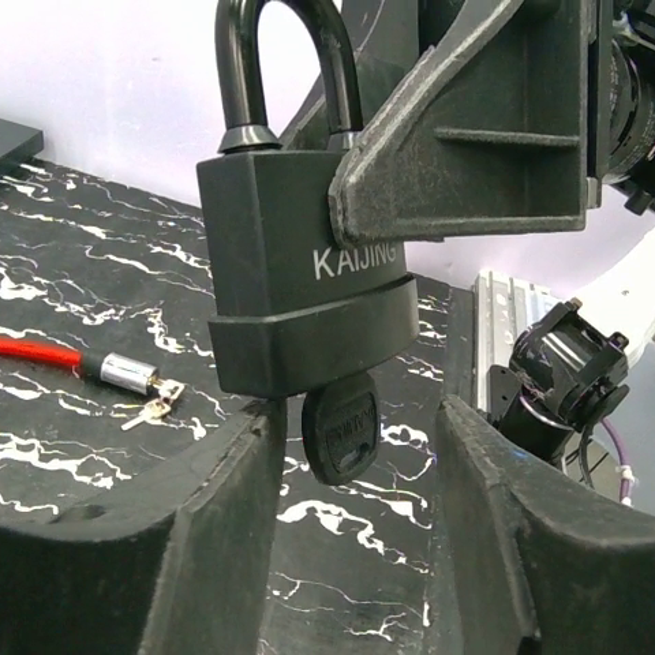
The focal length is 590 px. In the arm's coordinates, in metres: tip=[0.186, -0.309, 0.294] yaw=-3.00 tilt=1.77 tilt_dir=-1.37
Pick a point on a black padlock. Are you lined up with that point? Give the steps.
Black padlock: at (315, 319)
Going straight down, the gripper lands at: (357, 403)
Gap right in the image ≈ -0.017 m
Gap up in the image ≈ -0.011 m (measured parallel to the ground, though from here the point appears above the landing spot)
Image right, in the arm's axes = (cos(yaw), sin(yaw)) = (cos(-3.00), sin(-3.00)) = (-0.990, -0.141)
Image up, in the arm's axes = (-sin(yaw), cos(yaw)) = (0.141, -0.990)
Move = gap right × image right + gap up × image up = -0.017 × (-0.990, -0.141) + (-0.011) × (0.141, -0.990) = (0.015, 0.013) m
New position = tip + move = (0.186, -0.309) + (0.015, 0.013) = (0.201, -0.296) m
Distance to move = √(0.015² + 0.013²) = 0.01985 m
Lined up (within 0.02 m)? 0.01985 < 0.02, so yes
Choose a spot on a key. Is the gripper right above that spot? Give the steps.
Key: at (340, 408)
Going straight down, the gripper lands at: (357, 403)
Gap right in the image ≈ -0.005 m
Gap up in the image ≈ -0.009 m
Image right, in the arm's axes = (cos(yaw), sin(yaw)) = (cos(-3.00), sin(-3.00)) = (-0.990, -0.141)
Image up, in the arm's axes = (-sin(yaw), cos(yaw)) = (0.141, -0.990)
Move = gap right × image right + gap up × image up = -0.005 × (-0.990, -0.141) + (-0.009) × (0.141, -0.990) = (0.004, 0.010) m
New position = tip + move = (0.186, -0.309) + (0.004, 0.010) = (0.190, -0.299) m
Distance to move = √(0.004² + 0.010²) = 0.011 m
Lined up (within 0.02 m)? 0.011 < 0.02, so yes
